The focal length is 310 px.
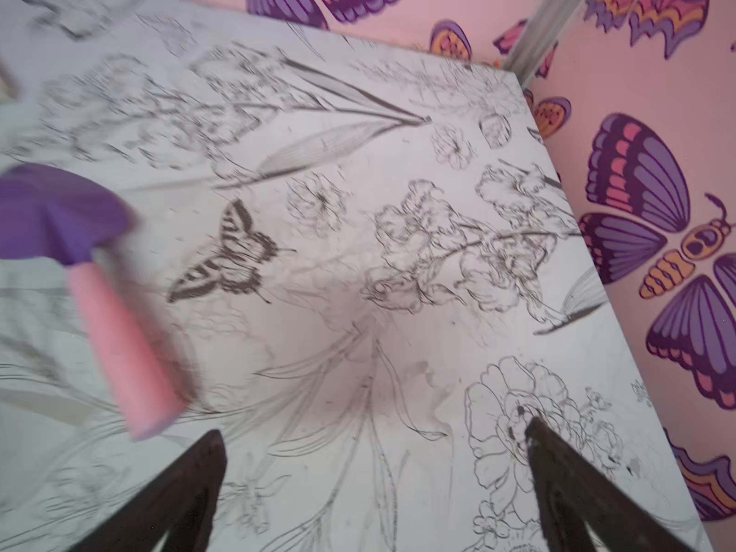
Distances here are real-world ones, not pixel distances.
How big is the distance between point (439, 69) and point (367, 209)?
0.256 meters

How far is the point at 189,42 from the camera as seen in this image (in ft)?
1.060

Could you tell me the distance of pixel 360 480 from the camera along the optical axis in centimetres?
20.5

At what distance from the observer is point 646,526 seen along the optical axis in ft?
0.197

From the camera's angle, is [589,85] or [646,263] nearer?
[646,263]

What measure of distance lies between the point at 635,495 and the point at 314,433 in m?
0.259

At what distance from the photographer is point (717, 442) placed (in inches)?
10.40

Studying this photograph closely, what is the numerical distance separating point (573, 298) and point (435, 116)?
0.246 meters

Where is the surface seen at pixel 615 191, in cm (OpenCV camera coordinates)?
(28.3, -9.1, 34.4)

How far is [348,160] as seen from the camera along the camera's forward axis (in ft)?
1.021

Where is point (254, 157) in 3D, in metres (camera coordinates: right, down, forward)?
(-0.103, -0.102, 0.285)

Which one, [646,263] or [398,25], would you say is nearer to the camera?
[646,263]

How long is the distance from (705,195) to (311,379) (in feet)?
1.214

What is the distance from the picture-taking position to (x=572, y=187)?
1.306 ft

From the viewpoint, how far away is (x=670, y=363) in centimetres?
29.6

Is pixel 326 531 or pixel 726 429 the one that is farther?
pixel 726 429

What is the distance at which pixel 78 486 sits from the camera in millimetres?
174

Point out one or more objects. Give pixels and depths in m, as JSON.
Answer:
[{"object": "trowel", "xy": [87, 286], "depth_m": 0.186}]
